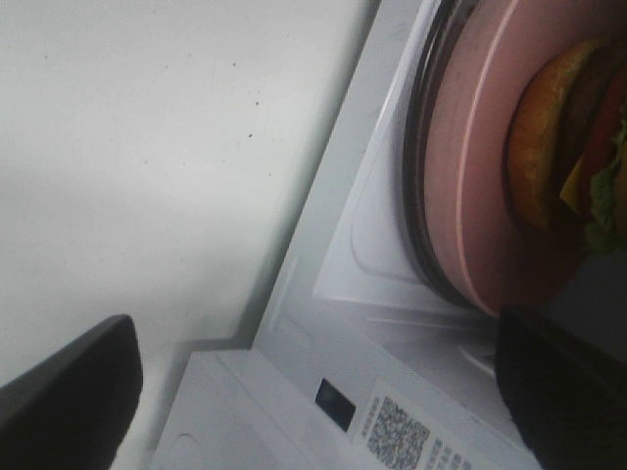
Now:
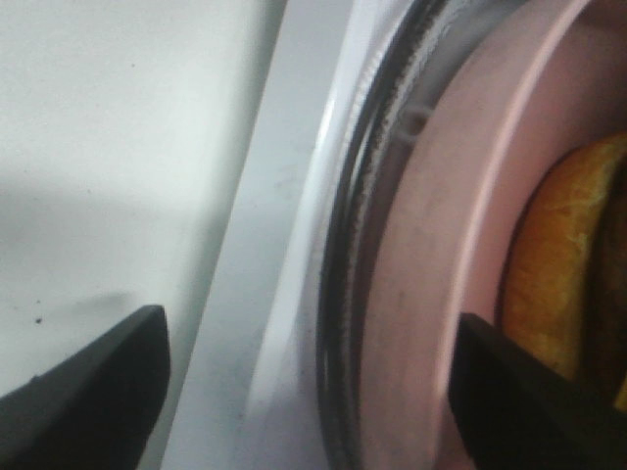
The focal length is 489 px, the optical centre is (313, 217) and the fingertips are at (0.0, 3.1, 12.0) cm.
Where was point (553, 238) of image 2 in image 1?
[544, 91]
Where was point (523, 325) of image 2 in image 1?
[519, 143]
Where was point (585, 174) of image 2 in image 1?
[569, 56]
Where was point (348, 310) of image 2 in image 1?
[425, 102]
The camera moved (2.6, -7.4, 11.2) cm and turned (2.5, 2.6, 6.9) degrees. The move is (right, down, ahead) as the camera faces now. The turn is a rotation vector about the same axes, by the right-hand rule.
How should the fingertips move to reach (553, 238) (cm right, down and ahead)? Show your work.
Match in image 1: (544, 91)
Lens distortion: small
Corrected for the turn = (544, 91) rotated by (-2.5, -2.6, -6.9) degrees = (500, 91)
Disparity in y = 91 - 238 = -147 px
Pixels from centre = 91 - 217 = -126 px
Depth = (focal length * move down - pixels from centre * move ahead) / disparity = (489 * (-7.4) - (-126) * 11.2) / (-147) = (-3618.6 - (-1411.2)) / (-147) = -2207.4 / (-147) = 15.0 cm
Right of the camera = (x - centre x) * depth / focal length = (553 - 313) * 15.0 / 489 = 7.4 cm
Down from the camera = (y - centre y) * depth / focal length = (238 - 217) * 15.0 / 489 = 0.6 cm
From the fingertips = (right, down, depth) - fingertips = (7.4, 0.6, 15.0) - (0.0, 3.1, 12.0) = (7.4, -2.5, 3.0) cm
Between the fingers? no
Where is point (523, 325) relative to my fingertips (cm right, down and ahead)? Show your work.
Match in image 1: (519, 143)
Lens distortion: small
Corrected for the turn = (519, 143) rotated by (-2.5, -2.6, -6.9) degrees = (483, 143)
Disparity in y = 143 - 325 = -182 px
Pixels from centre = 143 - 217 = -74 px
Depth = (focal length * move down - pixels from centre * move ahead) / disparity = (489 * (-7.4) - (-74) * 11.2) / (-182) = (-3618.6 - (-828.8)) / (-182) = -2789.8 / (-182) = 15.3 cm
Right of the camera = (x - centre x) * depth / focal length = (523 - 313) * 15.3 / 489 = 6.6 cm
Down from the camera = (y - centre y) * depth / focal length = (325 - 217) * 15.3 / 489 = 3.4 cm
From the fingertips = (right, down, depth) - fingertips = (6.6, 3.4, 15.3) - (0.0, 3.1, 12.0) = (6.6, 0.3, 3.3) cm
Between the fingers? no
